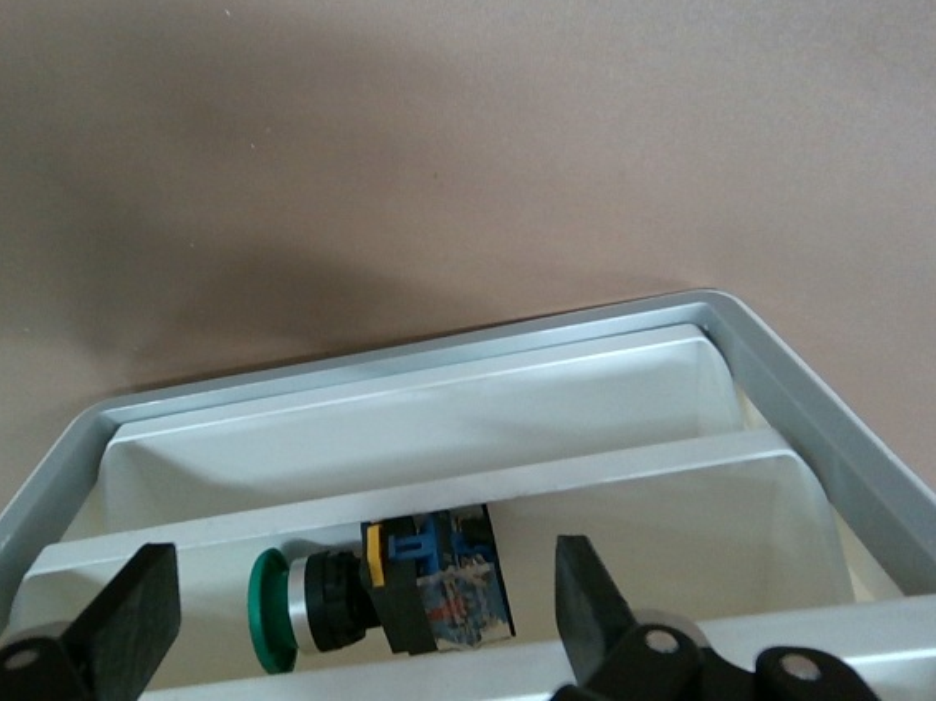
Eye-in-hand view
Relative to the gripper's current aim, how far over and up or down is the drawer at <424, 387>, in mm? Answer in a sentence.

The gripper is lined up with the drawer at <424, 387> once it moves 15 mm to the right and 23 mm up.

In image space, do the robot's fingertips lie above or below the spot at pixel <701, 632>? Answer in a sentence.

In the photo, the robot's fingertips are above the spot at pixel <701, 632>.

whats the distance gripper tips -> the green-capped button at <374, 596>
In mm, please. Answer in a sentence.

The straight-line distance between the gripper tips and the green-capped button at <374, 596> is 25 mm.

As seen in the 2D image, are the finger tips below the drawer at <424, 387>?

Yes.

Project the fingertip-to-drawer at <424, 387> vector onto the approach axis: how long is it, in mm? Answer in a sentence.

The approach-axis offset between the TCP and the drawer at <424, 387> is 96 mm.

